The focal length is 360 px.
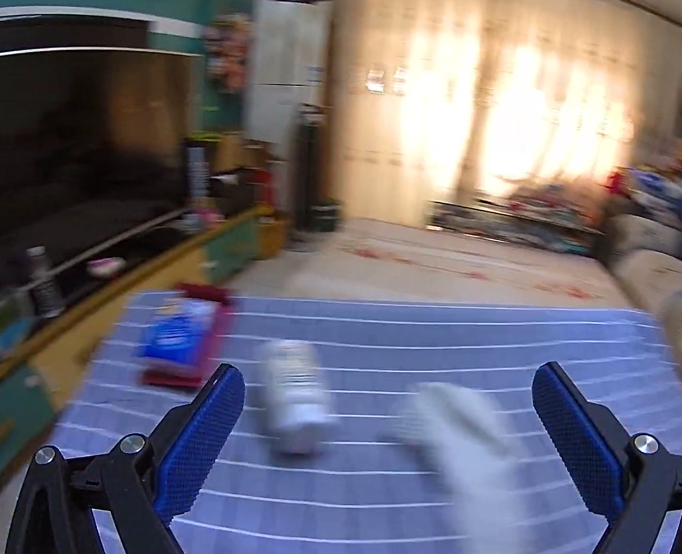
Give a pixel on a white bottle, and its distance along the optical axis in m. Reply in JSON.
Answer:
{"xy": [294, 401], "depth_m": 0.226}

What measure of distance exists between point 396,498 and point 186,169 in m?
1.910

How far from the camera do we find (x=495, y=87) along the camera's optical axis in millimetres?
2167

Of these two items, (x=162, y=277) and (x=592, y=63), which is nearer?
(x=162, y=277)

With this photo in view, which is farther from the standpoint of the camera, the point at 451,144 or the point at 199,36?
the point at 451,144

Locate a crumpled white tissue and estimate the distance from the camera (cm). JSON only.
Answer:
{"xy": [468, 469], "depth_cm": 20.6}

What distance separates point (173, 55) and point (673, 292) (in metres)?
2.610

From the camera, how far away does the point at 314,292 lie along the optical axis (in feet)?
4.908

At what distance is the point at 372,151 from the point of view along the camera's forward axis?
2.629 metres

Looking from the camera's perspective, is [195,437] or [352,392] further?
[352,392]

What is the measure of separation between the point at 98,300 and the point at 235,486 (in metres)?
1.145

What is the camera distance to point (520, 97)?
7.010 ft

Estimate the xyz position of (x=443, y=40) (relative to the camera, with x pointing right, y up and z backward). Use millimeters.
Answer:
(699, 1741, -2133)

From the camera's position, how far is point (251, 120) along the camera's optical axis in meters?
2.200

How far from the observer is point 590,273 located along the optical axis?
5.922 feet

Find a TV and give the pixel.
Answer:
[50, 167]

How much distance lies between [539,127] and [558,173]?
1.246 ft

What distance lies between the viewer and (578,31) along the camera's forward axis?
1721 mm

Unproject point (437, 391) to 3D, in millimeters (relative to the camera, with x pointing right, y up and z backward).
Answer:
(72, -87, -255)

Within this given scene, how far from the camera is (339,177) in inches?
108.44
